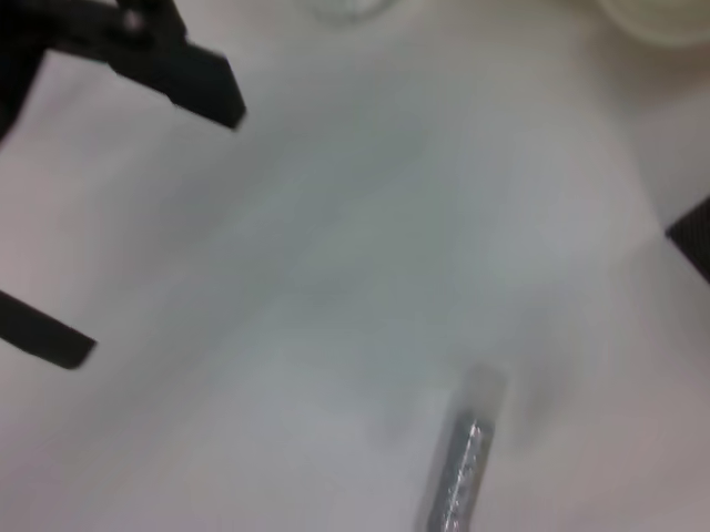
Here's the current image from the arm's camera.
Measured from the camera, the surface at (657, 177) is 25.7 centimetres away.
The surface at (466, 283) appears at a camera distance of 26.2 centimetres.
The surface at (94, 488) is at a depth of 27.4 centimetres.
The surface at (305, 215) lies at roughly 27.9 centimetres from the camera.
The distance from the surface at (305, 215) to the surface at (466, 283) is 7.2 centimetres.
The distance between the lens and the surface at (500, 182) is 26.7 centimetres.
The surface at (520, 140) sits 26.9 centimetres from the camera.
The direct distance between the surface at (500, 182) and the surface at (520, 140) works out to 1.9 centimetres.
